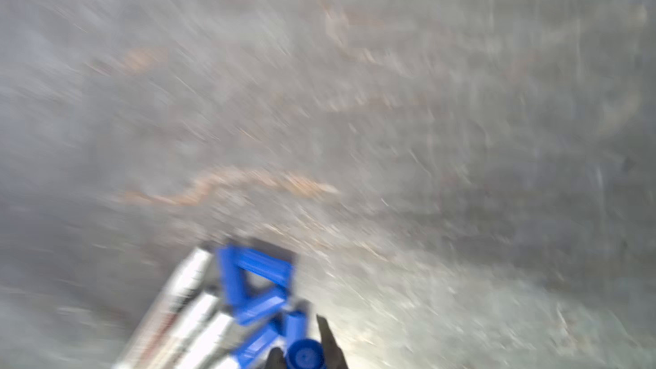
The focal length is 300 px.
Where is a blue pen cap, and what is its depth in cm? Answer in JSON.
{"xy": [266, 304], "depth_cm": 18.6}
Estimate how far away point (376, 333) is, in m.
0.176
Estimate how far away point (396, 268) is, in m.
0.174
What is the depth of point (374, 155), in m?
0.180
